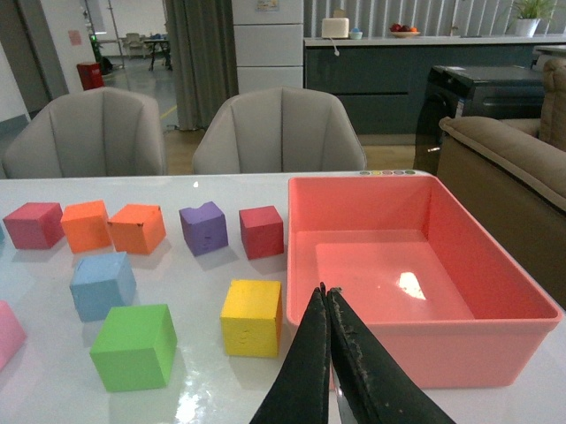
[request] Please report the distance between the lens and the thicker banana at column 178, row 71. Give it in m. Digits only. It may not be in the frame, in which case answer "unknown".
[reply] unknown
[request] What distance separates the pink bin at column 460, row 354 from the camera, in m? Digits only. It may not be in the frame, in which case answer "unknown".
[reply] 0.327
